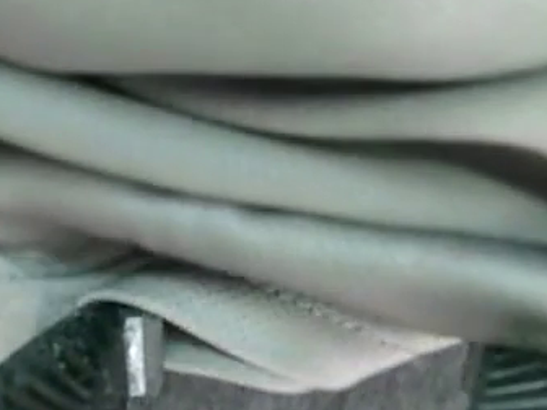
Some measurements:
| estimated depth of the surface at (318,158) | 13.3 cm. |
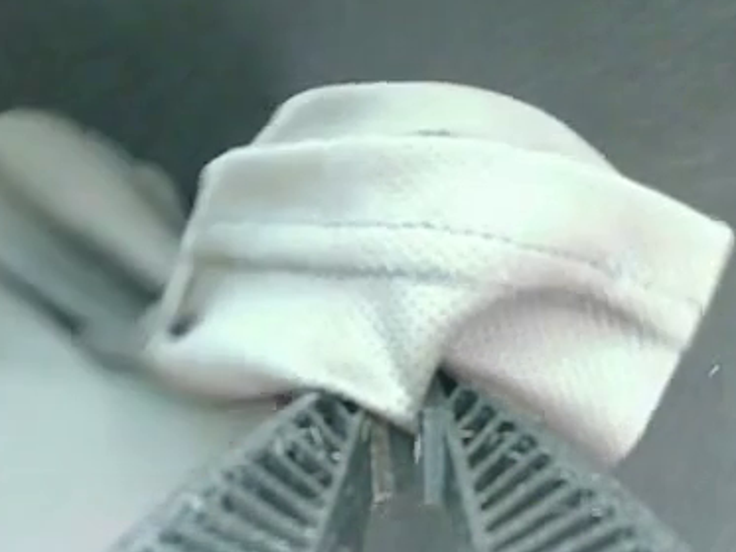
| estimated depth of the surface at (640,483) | 28.6 cm. |
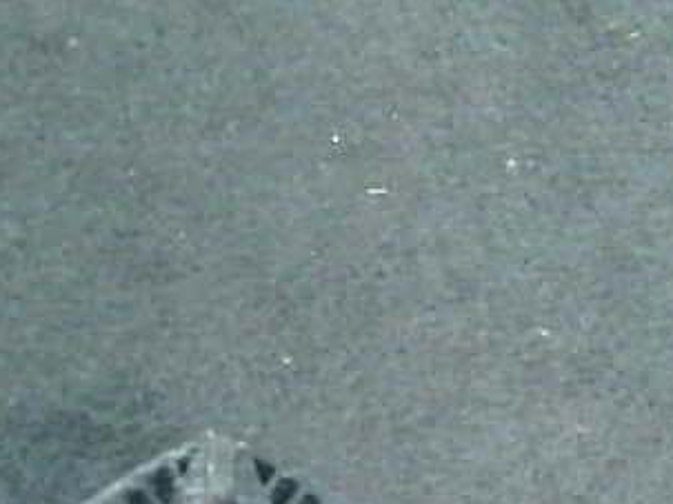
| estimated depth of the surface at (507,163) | 16.2 cm. |
